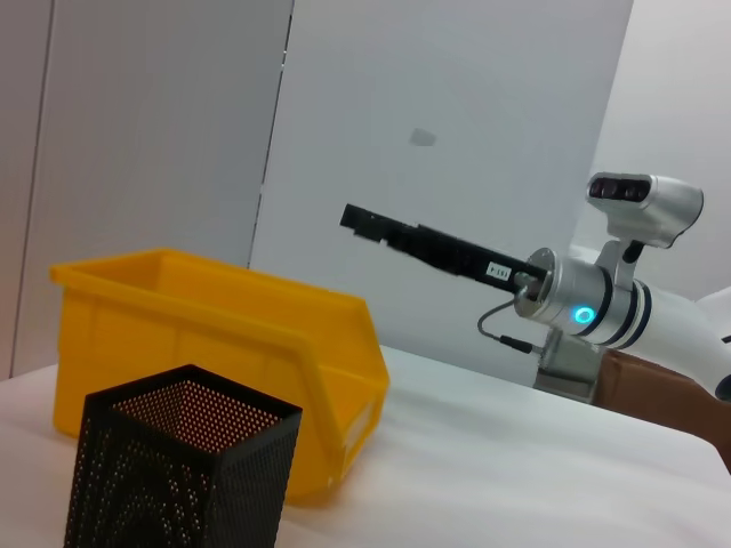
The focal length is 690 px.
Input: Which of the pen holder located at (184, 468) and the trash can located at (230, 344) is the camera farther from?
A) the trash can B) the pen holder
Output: A
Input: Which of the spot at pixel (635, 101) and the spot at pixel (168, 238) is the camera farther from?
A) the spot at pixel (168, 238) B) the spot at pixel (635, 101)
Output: B
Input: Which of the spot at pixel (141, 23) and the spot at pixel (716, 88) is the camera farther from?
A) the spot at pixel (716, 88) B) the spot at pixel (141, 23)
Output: A
